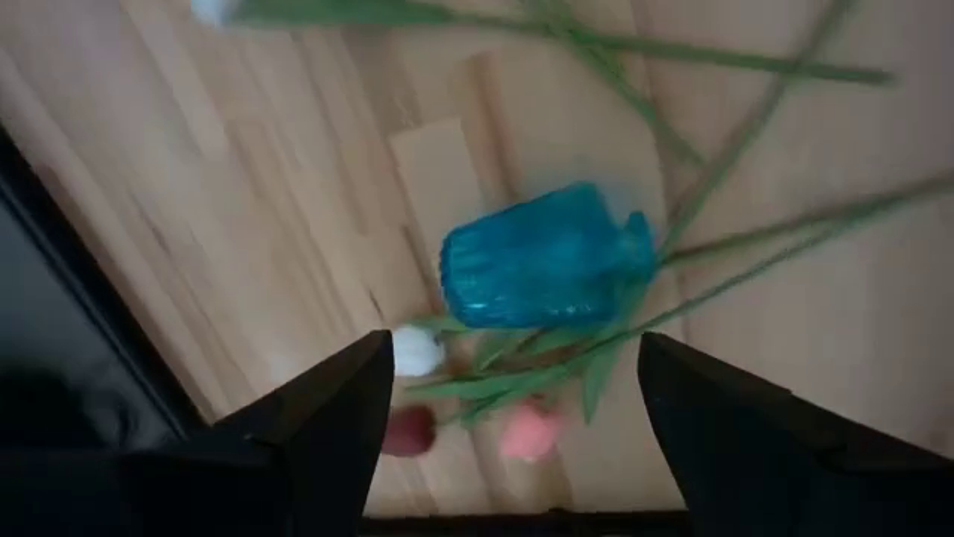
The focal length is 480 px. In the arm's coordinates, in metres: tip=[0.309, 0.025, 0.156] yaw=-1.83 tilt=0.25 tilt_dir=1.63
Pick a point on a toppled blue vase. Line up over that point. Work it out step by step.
Toppled blue vase: pixel (544, 255)
Where the gripper would land: (572, 186)
Error right in the image: about -0.009 m
Error up in the image: about -0.026 m
Image right, in the arm's axes = (cos(yaw), sin(yaw)) = (cos(-1.83), sin(-1.83)) = (-0.256, -0.967)
Image up, in the arm's axes = (-sin(yaw), cos(yaw)) = (0.967, -0.256)
Move = error right * image right + error up * image up = -0.009 * (-0.256, -0.967) + (-0.026) * (0.967, -0.256) = (-0.023, 0.015) m
Target = tip + move = (0.309, 0.025) + (-0.023, 0.015) = (0.286, 0.040) m
Length of the move = sqrt((-0.023)^2 + 0.015^2) = 0.027 m
Already lined up (within 0.02 m)? 0.027 >= 0.02, so no
